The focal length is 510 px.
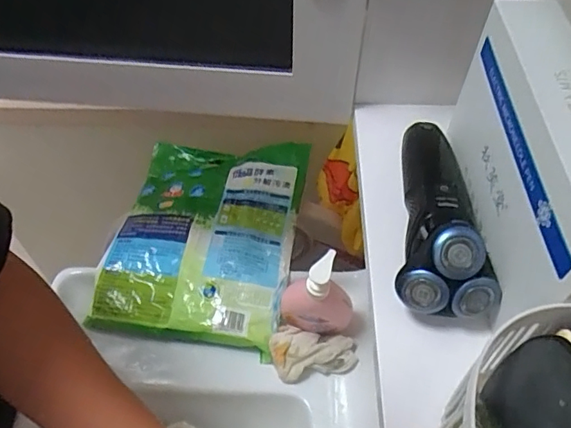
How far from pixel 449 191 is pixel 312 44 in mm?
150

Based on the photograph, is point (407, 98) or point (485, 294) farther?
point (407, 98)

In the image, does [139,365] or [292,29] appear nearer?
[292,29]

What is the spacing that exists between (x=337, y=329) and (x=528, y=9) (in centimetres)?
44.3

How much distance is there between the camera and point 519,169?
272 mm

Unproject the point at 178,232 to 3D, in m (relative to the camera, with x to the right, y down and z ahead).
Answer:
(-0.146, 0.025, 0.697)

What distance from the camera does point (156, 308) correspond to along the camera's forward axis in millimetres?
661

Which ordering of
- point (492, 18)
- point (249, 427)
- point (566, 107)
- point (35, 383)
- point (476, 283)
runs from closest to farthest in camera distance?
point (566, 107)
point (476, 283)
point (492, 18)
point (35, 383)
point (249, 427)

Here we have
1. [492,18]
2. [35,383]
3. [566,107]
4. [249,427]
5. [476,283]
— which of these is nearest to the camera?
[566,107]

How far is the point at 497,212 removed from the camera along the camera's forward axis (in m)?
0.299

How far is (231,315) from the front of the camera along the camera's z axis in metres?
0.649

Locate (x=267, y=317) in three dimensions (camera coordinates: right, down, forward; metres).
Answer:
(-0.023, 0.133, 0.652)

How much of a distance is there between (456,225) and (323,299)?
30.2 centimetres

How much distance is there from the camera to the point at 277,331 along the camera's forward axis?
650 mm

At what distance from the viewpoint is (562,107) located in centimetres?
25.5

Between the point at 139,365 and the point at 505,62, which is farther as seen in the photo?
the point at 139,365

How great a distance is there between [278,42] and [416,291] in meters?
0.214

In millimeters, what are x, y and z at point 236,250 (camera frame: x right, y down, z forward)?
(-65, 50, 687)

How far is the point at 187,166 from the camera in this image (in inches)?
32.00

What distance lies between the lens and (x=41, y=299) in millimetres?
441

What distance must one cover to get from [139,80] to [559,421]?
0.374 metres

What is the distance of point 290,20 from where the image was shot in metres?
0.366
